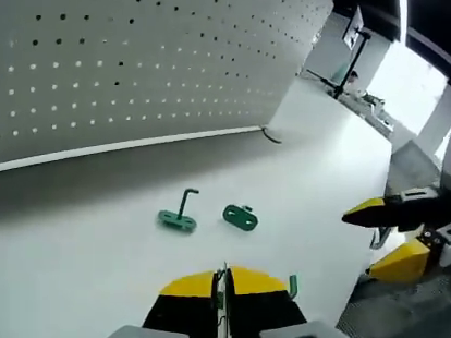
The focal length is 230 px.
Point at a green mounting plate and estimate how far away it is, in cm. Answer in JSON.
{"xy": [240, 217], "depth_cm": 28.1}
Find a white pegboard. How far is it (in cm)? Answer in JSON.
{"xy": [72, 21], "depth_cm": 16.1}
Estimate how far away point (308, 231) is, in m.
0.33
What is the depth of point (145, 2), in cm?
19.7
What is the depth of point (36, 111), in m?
0.19
